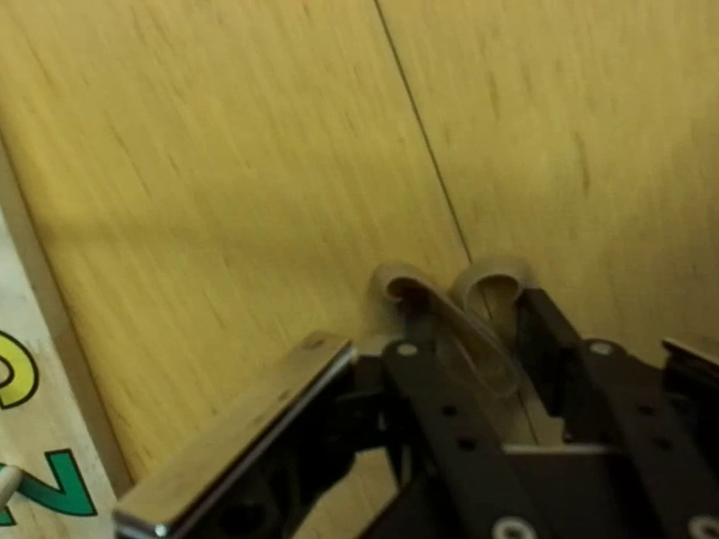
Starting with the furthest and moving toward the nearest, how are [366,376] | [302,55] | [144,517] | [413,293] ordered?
[413,293]
[302,55]
[366,376]
[144,517]

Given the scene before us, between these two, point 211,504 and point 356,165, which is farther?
point 356,165

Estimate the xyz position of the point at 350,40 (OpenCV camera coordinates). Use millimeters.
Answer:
(-2, -58, 139)

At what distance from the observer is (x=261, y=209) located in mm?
156

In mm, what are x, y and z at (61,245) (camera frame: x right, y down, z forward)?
(-83, -7, 158)

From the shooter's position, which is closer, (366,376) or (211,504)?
(211,504)

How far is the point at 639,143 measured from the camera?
0.152 m

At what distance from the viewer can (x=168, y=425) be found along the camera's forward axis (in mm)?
183

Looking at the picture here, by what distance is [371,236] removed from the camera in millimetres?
160

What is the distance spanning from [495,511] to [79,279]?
13.6 centimetres

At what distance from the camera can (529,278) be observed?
164 millimetres

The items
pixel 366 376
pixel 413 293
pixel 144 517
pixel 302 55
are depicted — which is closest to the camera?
pixel 144 517

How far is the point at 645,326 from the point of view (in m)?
0.175

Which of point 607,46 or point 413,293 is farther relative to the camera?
point 413,293

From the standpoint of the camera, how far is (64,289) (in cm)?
16.3

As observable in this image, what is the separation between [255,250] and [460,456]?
94mm

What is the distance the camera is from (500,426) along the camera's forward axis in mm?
94

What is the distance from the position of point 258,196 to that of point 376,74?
1.80 inches

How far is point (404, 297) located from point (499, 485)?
91 mm

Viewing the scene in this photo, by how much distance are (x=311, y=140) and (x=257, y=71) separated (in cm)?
2.2

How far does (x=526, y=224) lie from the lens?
16.0 cm

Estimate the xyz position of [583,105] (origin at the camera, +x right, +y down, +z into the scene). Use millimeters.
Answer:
(61, -45, 147)

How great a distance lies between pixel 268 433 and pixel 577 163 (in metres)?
0.112
